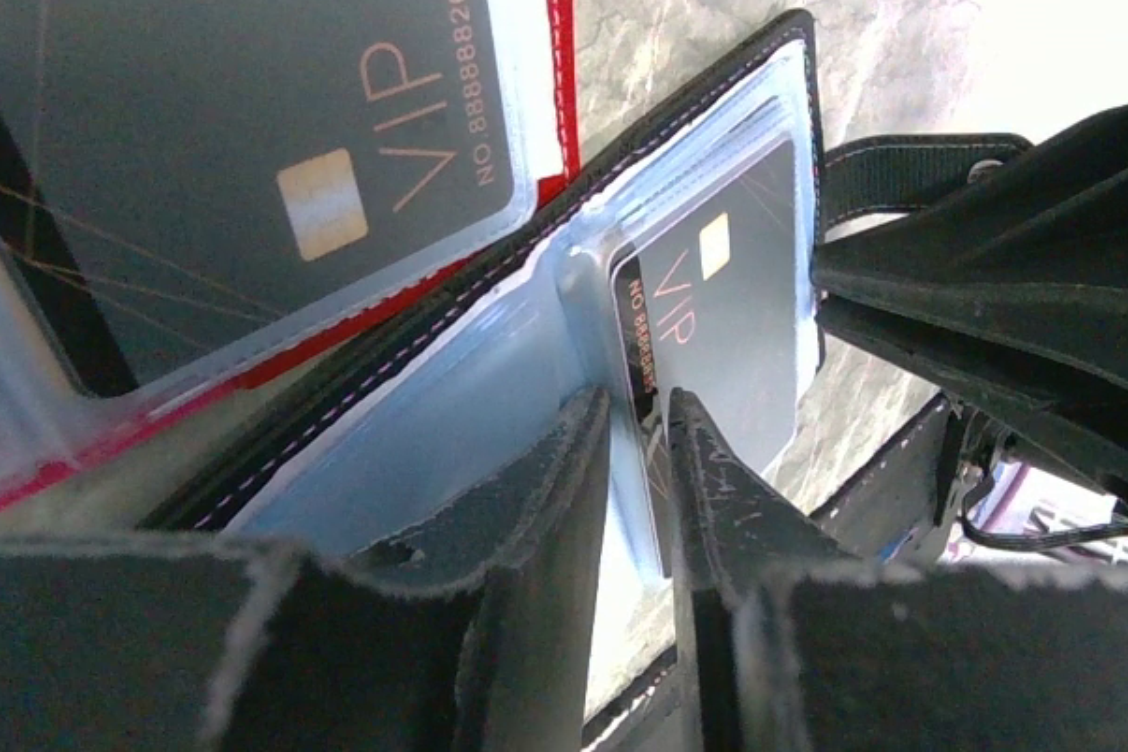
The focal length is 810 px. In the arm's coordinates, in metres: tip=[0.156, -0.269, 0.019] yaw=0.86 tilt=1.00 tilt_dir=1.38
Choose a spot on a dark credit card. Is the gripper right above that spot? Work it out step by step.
Dark credit card: pixel (189, 27)
Going straight down, the gripper lands at: (636, 402)
Gap right in the picture ~ -0.063 m
Gap up in the picture ~ 0.072 m
Picture right, in the arm's axes = (cos(yaw), sin(yaw)) = (cos(0.86), sin(0.86)) = (0.652, 0.758)
Picture up, in the arm's axes = (-sin(yaw), cos(yaw)) = (-0.758, 0.652)
Move = gap right * picture right + gap up * picture up = -0.063 * (0.652, 0.758) + 0.072 * (-0.758, 0.652) = (-0.096, -0.001) m
Goal = tip + move = (0.156, -0.269) + (-0.096, -0.001) = (0.060, -0.270) m
Distance to move = sqrt((-0.096)**2 + (-0.001)**2) = 0.096 m
Lined up (within 0.02 m)? 0.096 >= 0.02, so no
